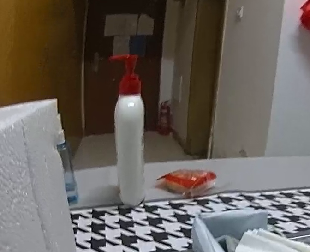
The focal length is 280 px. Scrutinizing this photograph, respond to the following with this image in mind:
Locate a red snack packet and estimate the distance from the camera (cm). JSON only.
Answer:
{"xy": [186, 180], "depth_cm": 41.2}

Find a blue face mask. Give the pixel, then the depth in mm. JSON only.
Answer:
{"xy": [211, 250], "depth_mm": 213}

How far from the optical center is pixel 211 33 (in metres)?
2.711

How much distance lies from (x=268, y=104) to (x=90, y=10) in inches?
121.22

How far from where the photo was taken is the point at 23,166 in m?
0.157

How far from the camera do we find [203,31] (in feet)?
8.986

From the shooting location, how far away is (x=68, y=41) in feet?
8.946

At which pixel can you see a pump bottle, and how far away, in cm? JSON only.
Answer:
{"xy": [129, 141], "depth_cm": 36.3}

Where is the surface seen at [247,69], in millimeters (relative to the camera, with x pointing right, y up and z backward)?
(531, 363, -1654)

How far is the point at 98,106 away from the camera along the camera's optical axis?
3.901m

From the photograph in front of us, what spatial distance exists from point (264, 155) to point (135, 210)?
120.1 centimetres

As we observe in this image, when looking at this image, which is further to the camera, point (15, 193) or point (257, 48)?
point (257, 48)

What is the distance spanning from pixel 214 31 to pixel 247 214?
267.3 cm

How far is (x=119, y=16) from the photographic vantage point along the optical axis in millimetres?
3681

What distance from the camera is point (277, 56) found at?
130.9 cm

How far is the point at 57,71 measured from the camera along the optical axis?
231.7cm

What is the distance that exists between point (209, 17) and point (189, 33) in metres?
0.413

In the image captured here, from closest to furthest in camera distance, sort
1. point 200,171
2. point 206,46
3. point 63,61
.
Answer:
1. point 200,171
2. point 63,61
3. point 206,46

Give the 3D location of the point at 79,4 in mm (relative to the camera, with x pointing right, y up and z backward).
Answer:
(-933, 1444, -3034)

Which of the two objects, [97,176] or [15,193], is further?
[97,176]
